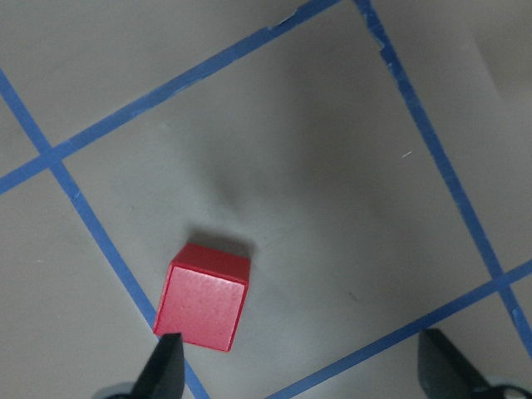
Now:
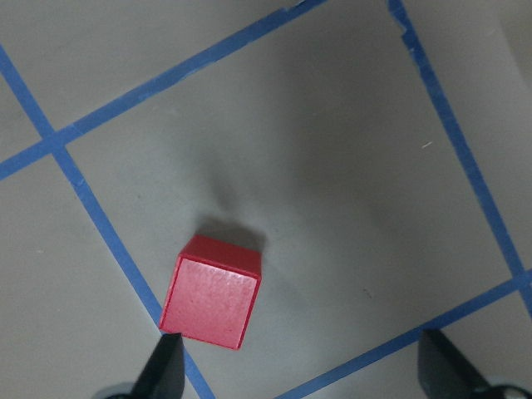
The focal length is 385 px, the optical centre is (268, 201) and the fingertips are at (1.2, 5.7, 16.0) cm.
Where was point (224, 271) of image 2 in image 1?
[214, 278]
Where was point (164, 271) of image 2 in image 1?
[158, 277]
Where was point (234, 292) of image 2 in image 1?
[223, 298]
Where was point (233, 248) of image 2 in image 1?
[223, 256]
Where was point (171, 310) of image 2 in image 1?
[164, 315]
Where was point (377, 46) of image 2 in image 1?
[357, 62]
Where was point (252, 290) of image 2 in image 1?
[240, 296]
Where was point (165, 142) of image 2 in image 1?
[157, 155]
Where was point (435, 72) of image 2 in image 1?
[412, 86]
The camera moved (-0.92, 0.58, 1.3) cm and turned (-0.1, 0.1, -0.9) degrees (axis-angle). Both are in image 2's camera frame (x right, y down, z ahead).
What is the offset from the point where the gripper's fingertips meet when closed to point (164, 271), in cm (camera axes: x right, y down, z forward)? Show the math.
In image 1: (158, 277)
Lens distortion: small
Corrected for the turn = (158, 277) rotated by (0.1, -0.1, 0.9) degrees = (156, 275)
Shift in x = 156 − 164 = -8 px, too small to triangulate
Depth ≈ 27.0 cm
Right of the camera = (x − centre x) × depth ÷ focal length = (164 − 268) × 27.0 ÷ 385 = -7.3 cm
Down from the camera = (y − centre y) × depth ÷ focal length = (271 − 201) × 27.0 ÷ 385 = 4.9 cm
From the fingertips = (right, down, depth) − fingertips = (-7.3, 4.9, 27.0) − (1.2, 5.7, 16.0) = (-8.5, -0.8, 11.0) cm
Is that point where the fingertips would close? no
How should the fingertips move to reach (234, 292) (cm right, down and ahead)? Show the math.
In image 1: (223, 298)
Lens distortion: small
Corrected for the turn = (223, 298) rotated by (0.1, -0.1, 0.9) degrees = (221, 297)
Shift in x = 221 − 234 = -13 px
Pixels from centre = 221 − 268 = -47 px
Depth = (focal length × move right − pixels from centre × move ahead) ÷ shift = (385 × (-0.92) − (-47) × 1.3) ÷ (-13) = (-354.2 − (-61.1)) ÷ (-13) = -293.1 ÷ (-13) = 22.5 cm
Right of the camera = (x − centre x) × depth ÷ focal length = (234 − 268) × 22.5 ÷ 385 = -2.0 cm
Down from the camera = (y − centre y) × depth ÷ focal length = (292 − 201) × 22.5 ÷ 385 = 5.3 cm
From the fingertips = (right, down, depth) − fingertips = (-2.0, 5.3, 22.5) − (1.2, 5.7, 16.0) = (-3.2, -0.4, 6.5) cm
Is that point where the fingertips would close? no
